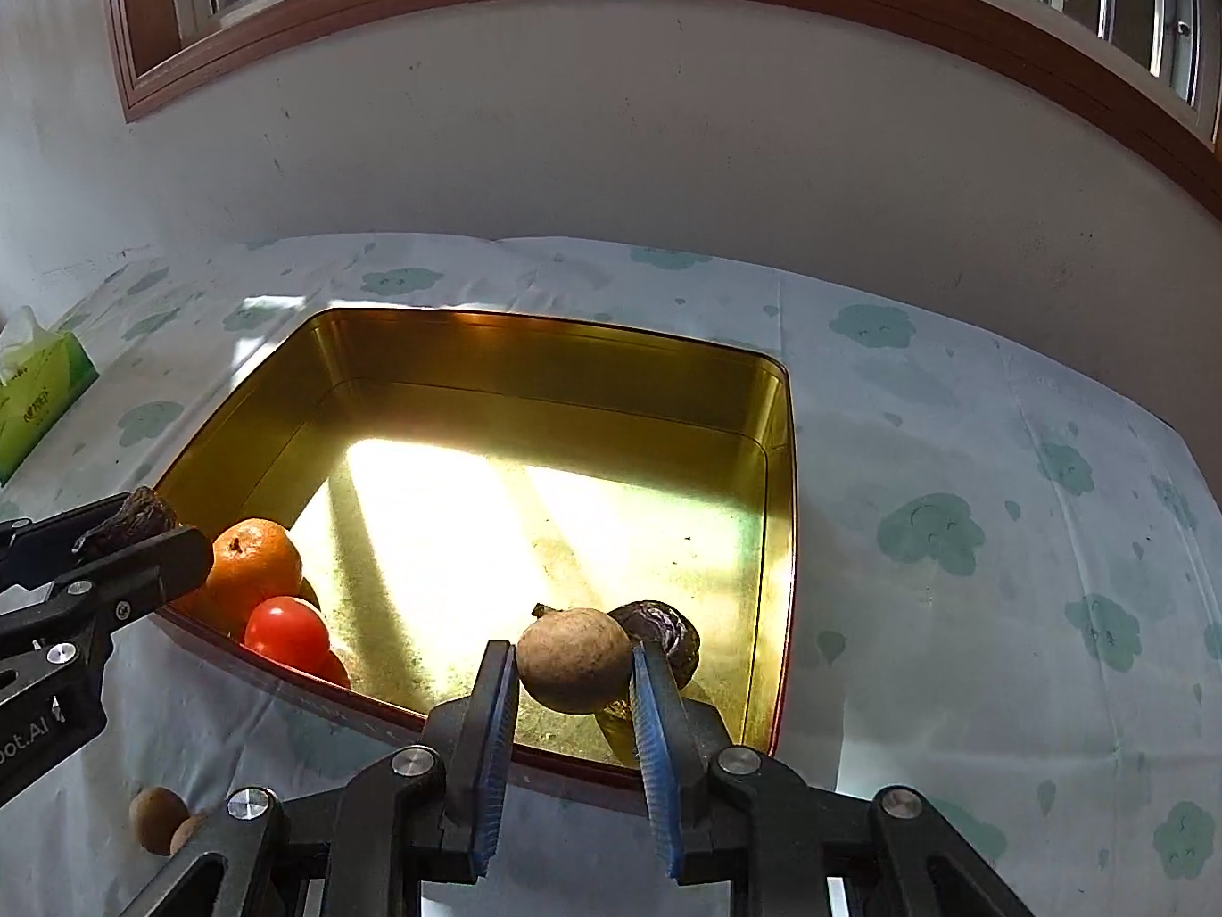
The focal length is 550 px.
Prompt: Once the image is turned upside down by a half-turn rotation, is the small tan round fruit @ (573, 658) on the left or right of the red tomato @ (285, 630)?
Response: left

Prompt: Would a block dropped immediately to the image-right of the small tan round fruit @ (573, 658) crowd the space between the small tan round fruit @ (573, 658) and the red tomato @ (285, 630)?
Response: no

